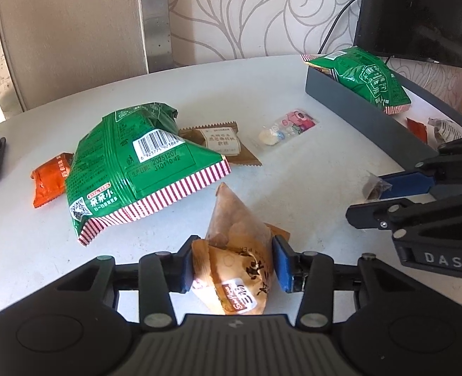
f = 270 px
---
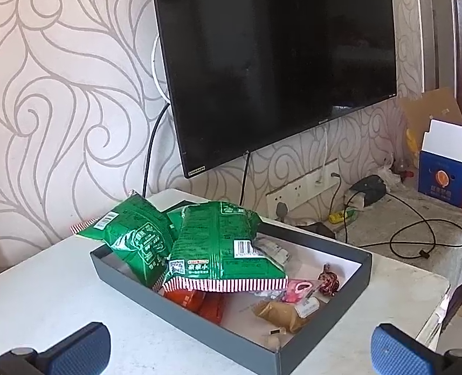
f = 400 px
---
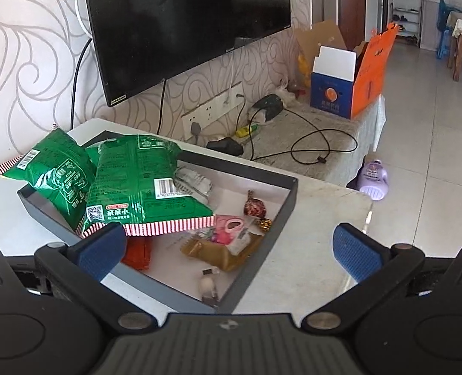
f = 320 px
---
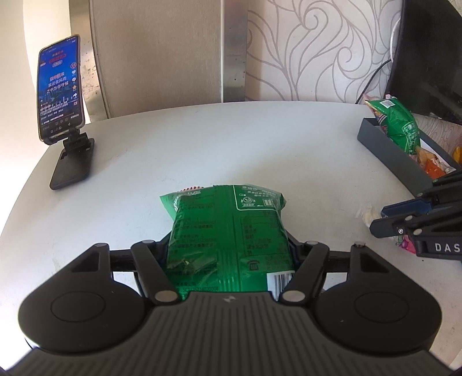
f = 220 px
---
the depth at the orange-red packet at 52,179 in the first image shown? about 8 inches
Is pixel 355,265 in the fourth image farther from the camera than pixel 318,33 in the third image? no
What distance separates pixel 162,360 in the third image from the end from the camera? about 14 inches
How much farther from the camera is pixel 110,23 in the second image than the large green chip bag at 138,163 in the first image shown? 23 inches
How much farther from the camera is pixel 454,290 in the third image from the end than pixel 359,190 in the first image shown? 46 inches
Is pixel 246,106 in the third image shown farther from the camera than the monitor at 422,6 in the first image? yes
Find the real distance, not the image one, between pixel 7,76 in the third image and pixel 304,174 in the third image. about 35 inches
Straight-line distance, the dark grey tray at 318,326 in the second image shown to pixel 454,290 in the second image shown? about 53 inches
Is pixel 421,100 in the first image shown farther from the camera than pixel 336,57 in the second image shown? no
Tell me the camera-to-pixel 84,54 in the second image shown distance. about 28 inches
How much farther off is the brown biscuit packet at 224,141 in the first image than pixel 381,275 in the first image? about 5 inches
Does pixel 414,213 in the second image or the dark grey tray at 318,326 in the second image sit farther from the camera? pixel 414,213 in the second image
